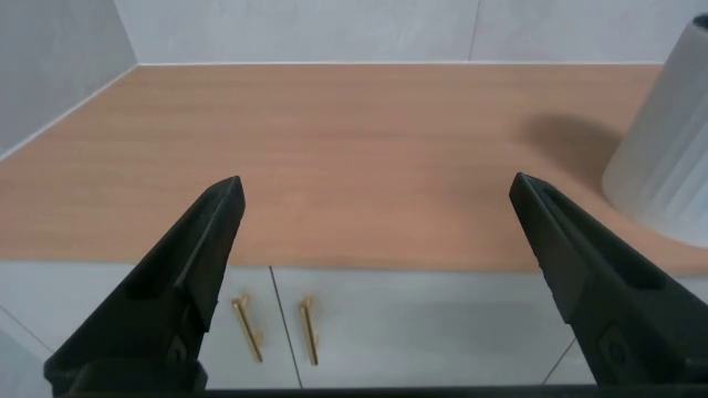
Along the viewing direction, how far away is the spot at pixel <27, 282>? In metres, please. 0.421m
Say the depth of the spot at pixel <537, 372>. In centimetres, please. 60.3cm
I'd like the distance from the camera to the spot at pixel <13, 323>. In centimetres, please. 49.1cm
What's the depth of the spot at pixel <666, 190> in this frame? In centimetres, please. 38.2cm
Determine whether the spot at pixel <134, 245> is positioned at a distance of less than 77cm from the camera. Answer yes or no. yes
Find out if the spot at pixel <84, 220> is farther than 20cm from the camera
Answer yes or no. yes
